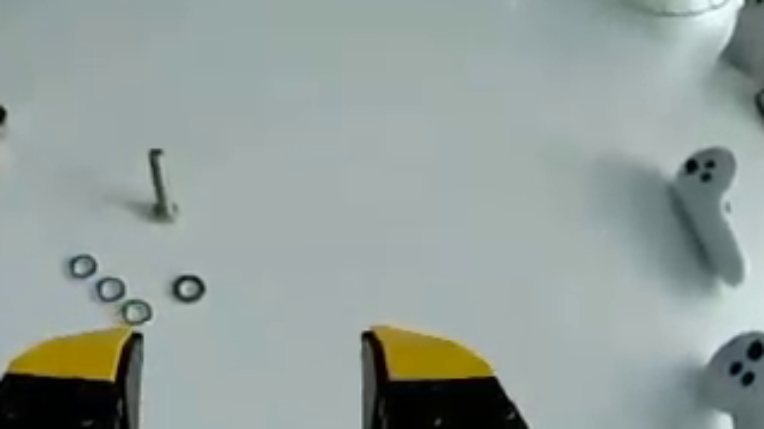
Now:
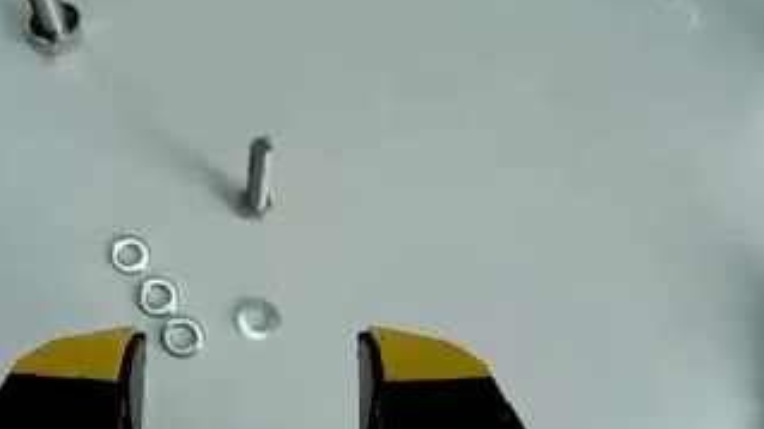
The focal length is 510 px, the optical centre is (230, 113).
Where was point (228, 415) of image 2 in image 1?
[190, 363]
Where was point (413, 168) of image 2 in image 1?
[284, 161]
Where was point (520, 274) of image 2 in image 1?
[393, 212]
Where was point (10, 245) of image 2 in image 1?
out of view
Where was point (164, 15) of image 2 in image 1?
[70, 99]
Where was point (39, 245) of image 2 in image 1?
[12, 279]
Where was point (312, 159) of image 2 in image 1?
[205, 172]
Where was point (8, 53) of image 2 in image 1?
out of view
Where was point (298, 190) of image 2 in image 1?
[199, 195]
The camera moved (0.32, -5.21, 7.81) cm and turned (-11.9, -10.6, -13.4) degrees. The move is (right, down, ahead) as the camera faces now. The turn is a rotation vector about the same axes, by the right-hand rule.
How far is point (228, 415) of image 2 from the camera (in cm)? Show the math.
Match in image 1: (190, 363)
Lens distortion: too large to triangulate
Depth ~ 18.7 cm
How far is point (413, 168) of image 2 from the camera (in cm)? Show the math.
Match in image 1: (284, 161)
Lens distortion: too large to triangulate
Depth ~ 25.6 cm
